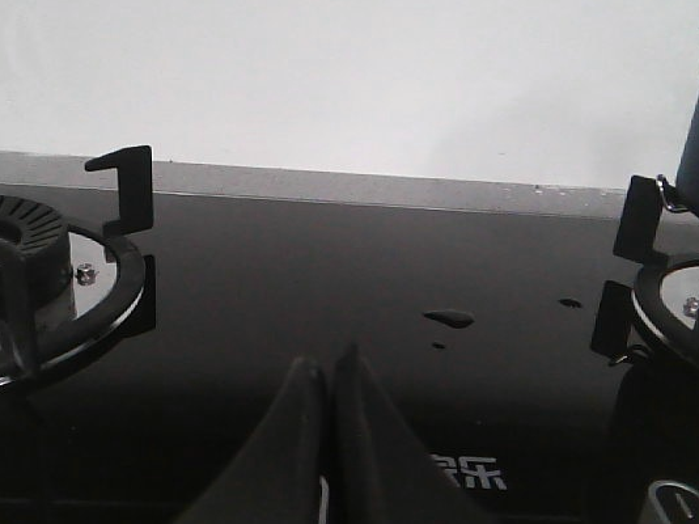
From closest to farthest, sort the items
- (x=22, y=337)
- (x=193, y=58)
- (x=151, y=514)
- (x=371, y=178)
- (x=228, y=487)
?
(x=228, y=487) < (x=151, y=514) < (x=22, y=337) < (x=193, y=58) < (x=371, y=178)

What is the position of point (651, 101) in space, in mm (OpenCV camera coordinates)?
(259, -138, 555)

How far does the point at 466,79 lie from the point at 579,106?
10.3 centimetres

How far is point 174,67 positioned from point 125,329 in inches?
11.28

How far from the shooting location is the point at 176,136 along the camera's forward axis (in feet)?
1.755

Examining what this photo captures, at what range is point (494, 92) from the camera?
542 mm

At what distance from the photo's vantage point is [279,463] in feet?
0.246

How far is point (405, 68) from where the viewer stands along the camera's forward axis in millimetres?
526

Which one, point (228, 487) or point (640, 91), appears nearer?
point (228, 487)

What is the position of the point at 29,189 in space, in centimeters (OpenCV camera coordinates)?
(-22.8, -5.2, 45.2)

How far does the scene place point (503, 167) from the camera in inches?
22.43

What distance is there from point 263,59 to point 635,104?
1.049 ft

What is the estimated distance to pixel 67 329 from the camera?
0.912ft

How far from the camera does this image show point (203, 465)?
0.735 feet

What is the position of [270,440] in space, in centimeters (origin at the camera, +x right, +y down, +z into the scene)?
(-1.0, 2.2, 8.1)

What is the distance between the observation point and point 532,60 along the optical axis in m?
0.534

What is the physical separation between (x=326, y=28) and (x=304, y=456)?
0.479 meters

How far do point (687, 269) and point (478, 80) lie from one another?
0.779 ft

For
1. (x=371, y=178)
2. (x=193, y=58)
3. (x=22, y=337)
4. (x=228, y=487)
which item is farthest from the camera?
(x=371, y=178)

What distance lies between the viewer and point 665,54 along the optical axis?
540 millimetres

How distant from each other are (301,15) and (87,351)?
33.2 centimetres

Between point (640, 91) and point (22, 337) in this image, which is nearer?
point (22, 337)

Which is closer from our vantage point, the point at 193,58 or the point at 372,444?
the point at 372,444
